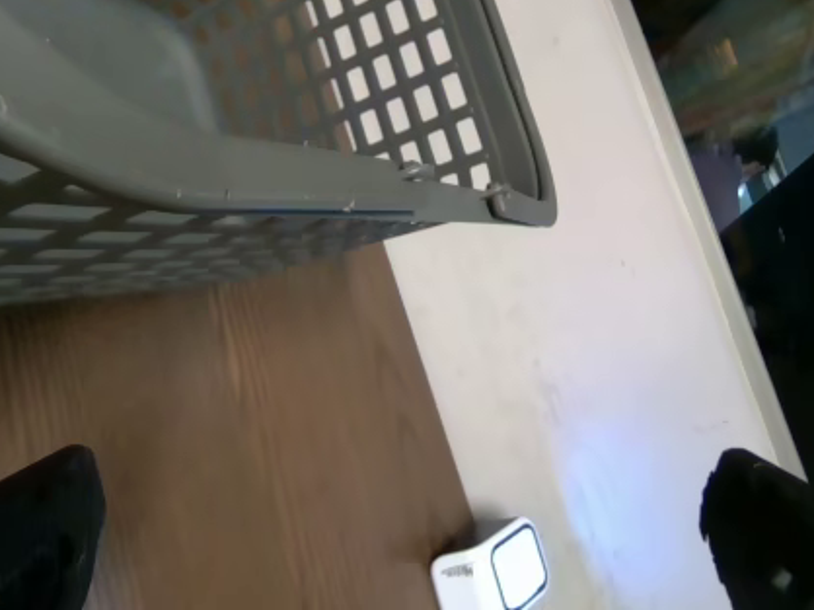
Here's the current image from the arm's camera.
Looking through the wrist camera, the vertical separation between the gripper's forward line and the grey lattice basket at x=162, y=162 is 0.04 m up.
Moving straight along its axis, the tool tip reaches the level of the grey lattice basket at x=162, y=162 after 0.03 m.
